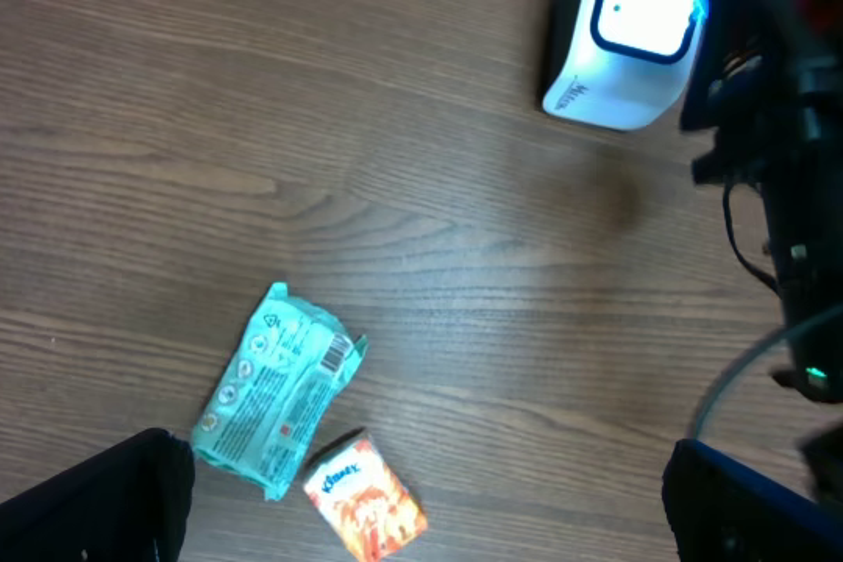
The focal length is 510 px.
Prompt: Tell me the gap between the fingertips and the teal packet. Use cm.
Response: 25.4 cm

